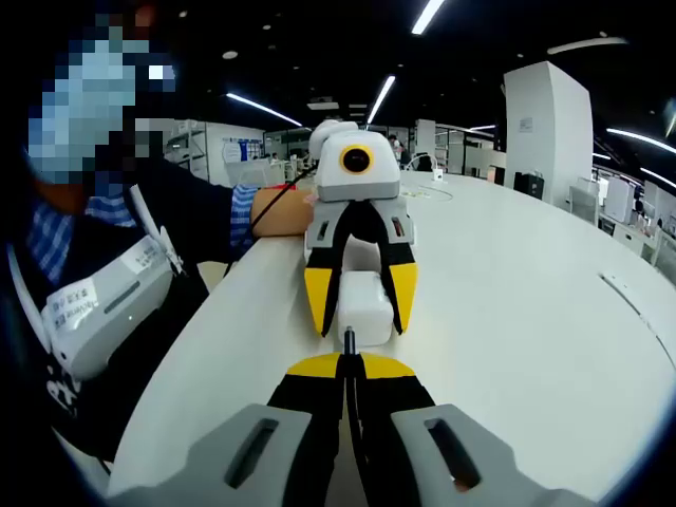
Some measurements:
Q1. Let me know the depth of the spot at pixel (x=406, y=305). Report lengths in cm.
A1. 15.3 cm

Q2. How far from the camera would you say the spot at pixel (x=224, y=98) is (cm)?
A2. 337.9 cm

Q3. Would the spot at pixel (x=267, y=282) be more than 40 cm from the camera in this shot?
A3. no

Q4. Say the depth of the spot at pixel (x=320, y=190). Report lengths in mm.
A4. 192 mm

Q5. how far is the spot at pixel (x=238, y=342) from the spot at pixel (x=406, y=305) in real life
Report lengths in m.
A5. 0.130 m

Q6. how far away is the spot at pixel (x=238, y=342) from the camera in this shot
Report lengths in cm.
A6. 14.8 cm

